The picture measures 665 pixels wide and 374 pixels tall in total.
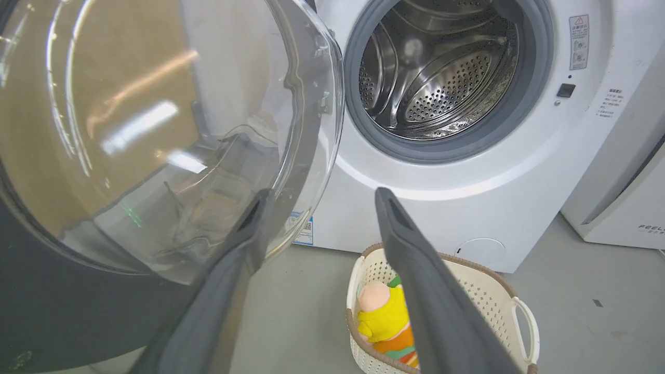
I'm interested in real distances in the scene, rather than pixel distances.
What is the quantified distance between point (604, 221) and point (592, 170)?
0.155 m

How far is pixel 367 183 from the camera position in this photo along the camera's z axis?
1.810 ft

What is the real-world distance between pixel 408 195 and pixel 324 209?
196 millimetres

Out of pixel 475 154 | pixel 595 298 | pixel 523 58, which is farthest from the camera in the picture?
pixel 595 298

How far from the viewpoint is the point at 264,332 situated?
539 mm

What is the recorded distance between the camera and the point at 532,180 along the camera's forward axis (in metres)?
0.478

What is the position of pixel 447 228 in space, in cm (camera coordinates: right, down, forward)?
(27.5, 11.1, 58.0)

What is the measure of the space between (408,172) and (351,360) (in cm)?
39.8

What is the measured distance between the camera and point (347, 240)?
0.655m

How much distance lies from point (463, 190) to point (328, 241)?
1.151ft

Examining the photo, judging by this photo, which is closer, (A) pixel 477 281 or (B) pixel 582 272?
(A) pixel 477 281

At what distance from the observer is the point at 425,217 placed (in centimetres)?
57.3

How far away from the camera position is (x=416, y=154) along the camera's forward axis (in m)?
0.514

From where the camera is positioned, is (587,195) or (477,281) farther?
(587,195)

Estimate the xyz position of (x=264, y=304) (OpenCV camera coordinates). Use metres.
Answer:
(-0.149, 0.292, 0.591)

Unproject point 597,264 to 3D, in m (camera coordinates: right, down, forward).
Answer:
(0.783, 0.243, 0.682)

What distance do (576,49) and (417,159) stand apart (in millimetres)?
301

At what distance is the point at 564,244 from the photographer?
2.446 feet

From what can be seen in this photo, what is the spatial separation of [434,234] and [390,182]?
0.174 metres

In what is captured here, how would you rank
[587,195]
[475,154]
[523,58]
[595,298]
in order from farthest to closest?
[587,195], [595,298], [475,154], [523,58]

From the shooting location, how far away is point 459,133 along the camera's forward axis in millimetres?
508

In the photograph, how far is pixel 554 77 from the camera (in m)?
0.393
